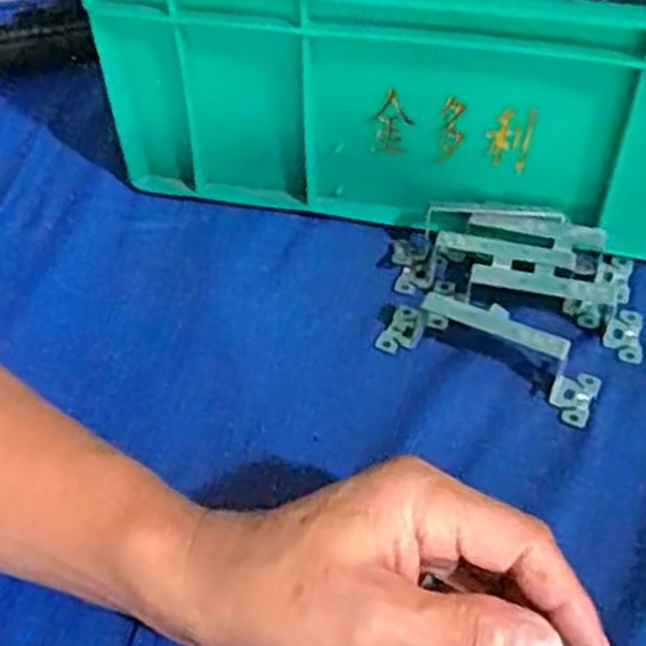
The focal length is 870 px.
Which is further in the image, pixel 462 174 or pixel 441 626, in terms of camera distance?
pixel 462 174

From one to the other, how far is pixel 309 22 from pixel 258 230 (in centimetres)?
13.0

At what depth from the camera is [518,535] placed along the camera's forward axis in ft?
0.943

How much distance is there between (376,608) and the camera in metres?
0.271

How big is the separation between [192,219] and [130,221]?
0.121 ft

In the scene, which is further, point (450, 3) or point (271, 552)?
point (450, 3)

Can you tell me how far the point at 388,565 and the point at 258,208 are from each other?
271 millimetres

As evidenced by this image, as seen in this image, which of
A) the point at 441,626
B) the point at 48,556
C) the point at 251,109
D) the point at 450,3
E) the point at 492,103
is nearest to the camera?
the point at 441,626

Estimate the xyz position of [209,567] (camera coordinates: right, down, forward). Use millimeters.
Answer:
(-38, 81, 293)

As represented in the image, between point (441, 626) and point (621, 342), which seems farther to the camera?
point (621, 342)

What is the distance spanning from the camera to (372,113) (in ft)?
1.480

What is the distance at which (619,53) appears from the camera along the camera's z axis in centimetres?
39.4

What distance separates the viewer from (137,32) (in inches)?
17.25

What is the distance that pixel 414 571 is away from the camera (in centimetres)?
29.1

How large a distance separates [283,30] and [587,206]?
191 millimetres

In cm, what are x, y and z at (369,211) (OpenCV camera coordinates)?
(2.7, -6.5, 50.0)

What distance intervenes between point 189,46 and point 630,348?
27.2cm

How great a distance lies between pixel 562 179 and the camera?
1.527 feet

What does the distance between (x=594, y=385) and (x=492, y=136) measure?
13.5cm

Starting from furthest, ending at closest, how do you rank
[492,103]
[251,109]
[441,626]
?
[251,109], [492,103], [441,626]

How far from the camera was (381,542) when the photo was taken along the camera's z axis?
28.4cm

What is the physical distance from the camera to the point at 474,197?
18.86 inches

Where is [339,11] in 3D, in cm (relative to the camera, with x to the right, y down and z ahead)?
(0.8, -14.9, 40.6)
